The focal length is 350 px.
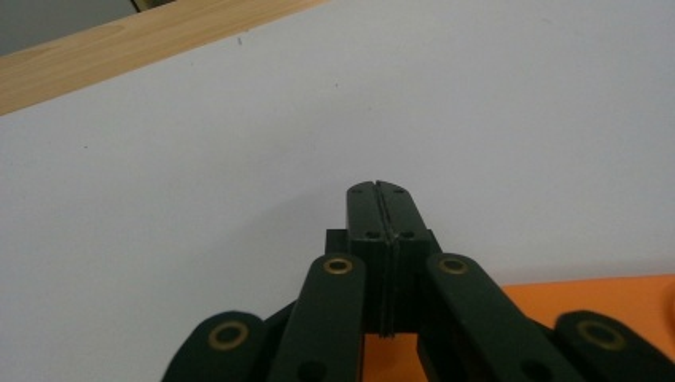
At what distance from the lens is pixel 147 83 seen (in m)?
0.184

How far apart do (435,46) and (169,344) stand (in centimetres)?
17.9

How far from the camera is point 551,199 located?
0.131m

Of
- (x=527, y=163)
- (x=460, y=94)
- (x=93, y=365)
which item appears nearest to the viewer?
(x=93, y=365)

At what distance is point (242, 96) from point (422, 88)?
89 millimetres

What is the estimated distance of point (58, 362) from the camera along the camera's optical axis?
0.381ft

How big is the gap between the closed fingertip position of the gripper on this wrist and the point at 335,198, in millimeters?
29

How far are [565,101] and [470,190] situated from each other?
0.068m

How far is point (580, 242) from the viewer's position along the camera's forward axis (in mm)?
122

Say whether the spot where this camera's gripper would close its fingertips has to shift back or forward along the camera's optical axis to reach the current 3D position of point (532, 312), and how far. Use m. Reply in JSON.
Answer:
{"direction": "back", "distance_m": 0.021}

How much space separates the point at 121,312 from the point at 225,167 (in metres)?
0.067

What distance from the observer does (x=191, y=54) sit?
0.194 meters

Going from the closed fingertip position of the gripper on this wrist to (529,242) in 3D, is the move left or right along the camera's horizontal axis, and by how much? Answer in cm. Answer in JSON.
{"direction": "right", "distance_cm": 5.9}

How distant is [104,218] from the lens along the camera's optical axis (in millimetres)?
144

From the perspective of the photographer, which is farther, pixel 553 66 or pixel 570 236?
pixel 553 66

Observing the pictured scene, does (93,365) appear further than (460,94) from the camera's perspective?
No

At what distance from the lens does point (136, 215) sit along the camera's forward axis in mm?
143

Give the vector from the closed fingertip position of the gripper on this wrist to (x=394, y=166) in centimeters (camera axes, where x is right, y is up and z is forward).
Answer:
(1.4, 1.8, 3.2)

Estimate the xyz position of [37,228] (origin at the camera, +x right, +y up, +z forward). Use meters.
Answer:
(-0.126, -0.016, 0.144)

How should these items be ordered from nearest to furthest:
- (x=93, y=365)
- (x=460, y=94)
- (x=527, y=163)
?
(x=93, y=365)
(x=527, y=163)
(x=460, y=94)

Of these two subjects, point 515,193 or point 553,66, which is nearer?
point 515,193

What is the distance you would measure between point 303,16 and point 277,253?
0.480 ft

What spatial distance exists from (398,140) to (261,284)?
3.23 inches

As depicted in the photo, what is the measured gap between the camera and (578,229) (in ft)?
0.409

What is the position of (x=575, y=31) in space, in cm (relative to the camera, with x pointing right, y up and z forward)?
(12.3, 8.3, 17.8)

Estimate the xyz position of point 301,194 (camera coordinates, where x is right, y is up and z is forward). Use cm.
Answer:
(-1.5, -0.2, 14.2)

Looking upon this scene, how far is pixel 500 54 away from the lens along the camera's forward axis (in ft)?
0.569
